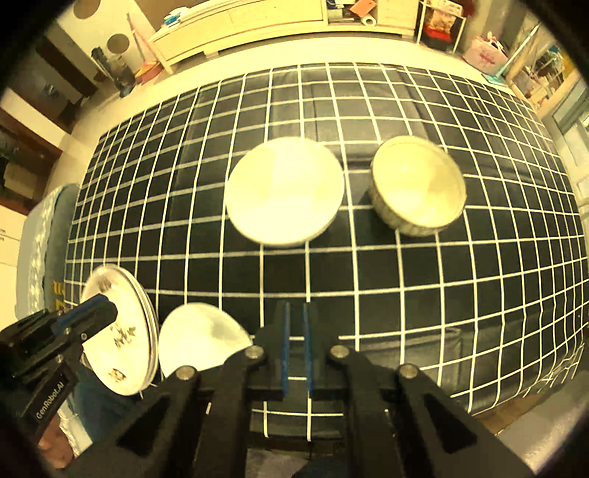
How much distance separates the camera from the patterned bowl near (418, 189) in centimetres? 24.3
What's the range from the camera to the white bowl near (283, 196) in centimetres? 26.4
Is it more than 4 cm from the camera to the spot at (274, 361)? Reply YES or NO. YES
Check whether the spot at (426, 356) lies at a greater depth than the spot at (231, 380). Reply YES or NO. YES
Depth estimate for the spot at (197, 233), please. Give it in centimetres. 27.9
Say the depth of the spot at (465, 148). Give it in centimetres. 24.6
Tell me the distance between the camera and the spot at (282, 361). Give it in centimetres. 7.6
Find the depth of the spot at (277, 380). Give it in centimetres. 6.8
